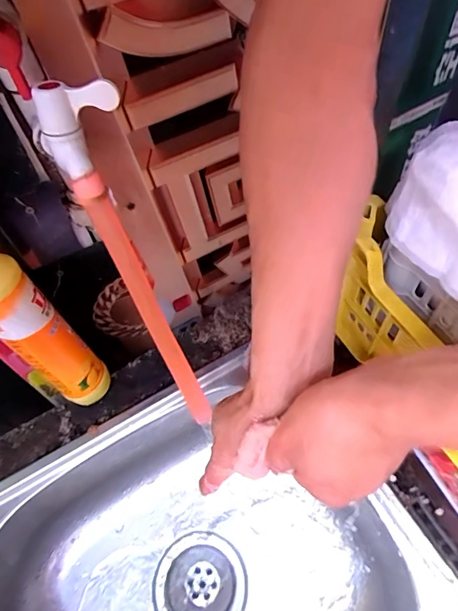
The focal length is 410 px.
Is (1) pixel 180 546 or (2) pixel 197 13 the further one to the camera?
(1) pixel 180 546

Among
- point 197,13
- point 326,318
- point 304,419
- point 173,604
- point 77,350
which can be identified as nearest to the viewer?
point 304,419

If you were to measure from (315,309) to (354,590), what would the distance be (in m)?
0.370

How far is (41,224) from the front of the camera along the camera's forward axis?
41.3 centimetres

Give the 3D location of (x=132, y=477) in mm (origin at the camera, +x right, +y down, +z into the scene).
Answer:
(-121, 217, 527)

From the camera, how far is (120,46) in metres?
0.335

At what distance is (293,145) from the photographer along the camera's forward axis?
0.259m

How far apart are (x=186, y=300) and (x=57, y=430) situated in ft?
0.772

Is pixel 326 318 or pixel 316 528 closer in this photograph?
pixel 326 318

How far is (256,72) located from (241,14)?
15.6 centimetres

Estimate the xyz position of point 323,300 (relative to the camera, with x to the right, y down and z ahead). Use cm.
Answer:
(6.5, -0.4, 28.1)

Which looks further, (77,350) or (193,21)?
(77,350)

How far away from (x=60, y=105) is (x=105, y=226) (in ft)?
0.291

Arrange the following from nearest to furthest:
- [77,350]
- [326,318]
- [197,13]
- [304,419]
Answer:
[304,419], [326,318], [197,13], [77,350]

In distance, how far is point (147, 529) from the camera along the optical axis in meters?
0.528

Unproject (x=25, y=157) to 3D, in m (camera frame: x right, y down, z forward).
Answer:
(-0.177, -0.129, 0.358)

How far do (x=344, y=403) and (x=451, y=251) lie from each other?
0.412ft

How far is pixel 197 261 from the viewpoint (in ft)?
1.800

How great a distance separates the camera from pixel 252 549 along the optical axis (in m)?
0.510

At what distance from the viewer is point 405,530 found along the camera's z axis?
1.276 ft

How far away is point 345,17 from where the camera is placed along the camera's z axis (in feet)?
0.756

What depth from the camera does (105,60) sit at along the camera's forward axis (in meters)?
0.334

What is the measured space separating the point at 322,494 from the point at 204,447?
1.066ft
